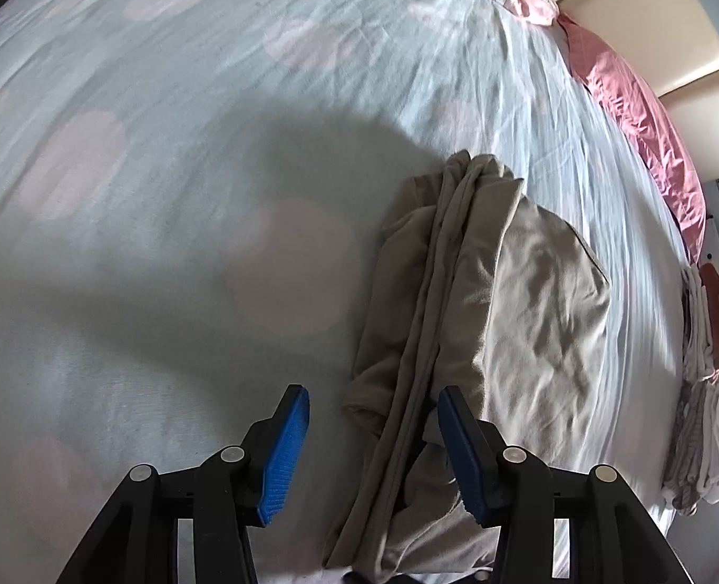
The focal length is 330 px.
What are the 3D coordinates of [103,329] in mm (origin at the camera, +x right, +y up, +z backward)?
(-119, -15, -115)

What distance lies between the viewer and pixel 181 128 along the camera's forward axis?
0.145m

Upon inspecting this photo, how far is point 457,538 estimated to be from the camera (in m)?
0.127

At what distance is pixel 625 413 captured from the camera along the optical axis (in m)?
0.268

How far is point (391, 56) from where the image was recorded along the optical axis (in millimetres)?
217

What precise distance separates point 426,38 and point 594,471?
35.1 cm

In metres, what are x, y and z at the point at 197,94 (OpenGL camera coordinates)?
(-0.099, 0.120, -0.151)

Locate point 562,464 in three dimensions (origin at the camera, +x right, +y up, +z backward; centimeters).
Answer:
(13.8, -11.7, -16.6)

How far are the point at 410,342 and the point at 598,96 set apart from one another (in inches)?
28.27

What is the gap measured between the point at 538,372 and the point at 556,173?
0.229 metres

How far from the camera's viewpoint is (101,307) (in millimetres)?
116

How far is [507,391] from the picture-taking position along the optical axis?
0.506ft

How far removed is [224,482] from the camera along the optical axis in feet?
0.204

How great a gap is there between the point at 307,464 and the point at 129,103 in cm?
22.7

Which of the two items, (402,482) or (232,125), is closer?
(402,482)

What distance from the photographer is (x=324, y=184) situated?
0.566ft

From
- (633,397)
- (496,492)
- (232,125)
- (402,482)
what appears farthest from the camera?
(633,397)

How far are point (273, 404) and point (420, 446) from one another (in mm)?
70

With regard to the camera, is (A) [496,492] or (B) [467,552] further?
(B) [467,552]

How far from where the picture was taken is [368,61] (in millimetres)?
206

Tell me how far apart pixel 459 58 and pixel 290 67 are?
18.7 cm

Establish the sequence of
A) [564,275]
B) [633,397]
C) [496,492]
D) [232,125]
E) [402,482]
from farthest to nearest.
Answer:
[633,397] > [564,275] > [232,125] > [402,482] > [496,492]
